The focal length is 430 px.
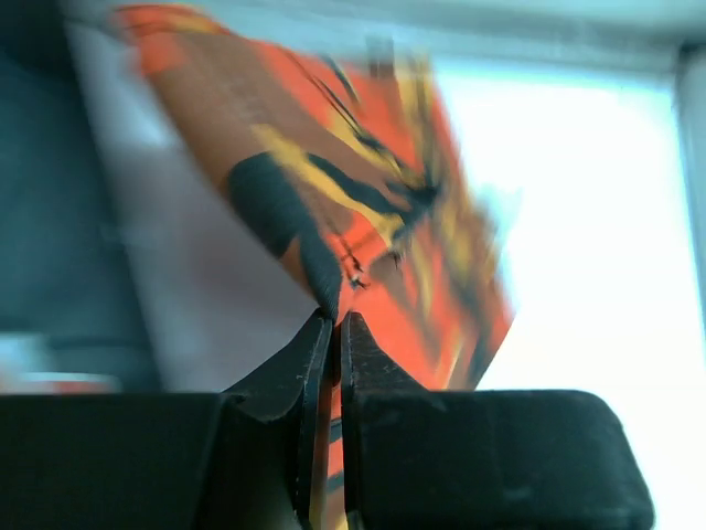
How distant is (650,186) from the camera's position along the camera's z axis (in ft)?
1.813

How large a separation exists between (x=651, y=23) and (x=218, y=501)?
636 millimetres

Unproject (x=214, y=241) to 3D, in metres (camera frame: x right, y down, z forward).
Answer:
(-0.107, -0.023, 0.324)

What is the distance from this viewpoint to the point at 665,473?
21.01 inches

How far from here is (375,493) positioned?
0.030 m

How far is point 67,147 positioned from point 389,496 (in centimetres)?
34.4

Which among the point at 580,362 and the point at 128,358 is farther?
the point at 580,362

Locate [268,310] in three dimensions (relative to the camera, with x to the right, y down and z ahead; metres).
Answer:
(-0.068, 0.031, 0.336)

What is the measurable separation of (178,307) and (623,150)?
1.782 feet

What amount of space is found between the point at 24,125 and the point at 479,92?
387 mm

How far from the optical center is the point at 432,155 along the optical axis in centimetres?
35.9

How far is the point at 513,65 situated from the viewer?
0.462 meters

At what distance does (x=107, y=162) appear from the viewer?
0.994 ft

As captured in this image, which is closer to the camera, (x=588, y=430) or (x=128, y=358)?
(x=588, y=430)

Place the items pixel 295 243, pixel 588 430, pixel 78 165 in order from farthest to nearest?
pixel 78 165, pixel 295 243, pixel 588 430

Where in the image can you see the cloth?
[364, 210]

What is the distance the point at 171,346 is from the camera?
31.8 centimetres

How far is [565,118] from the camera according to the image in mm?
491
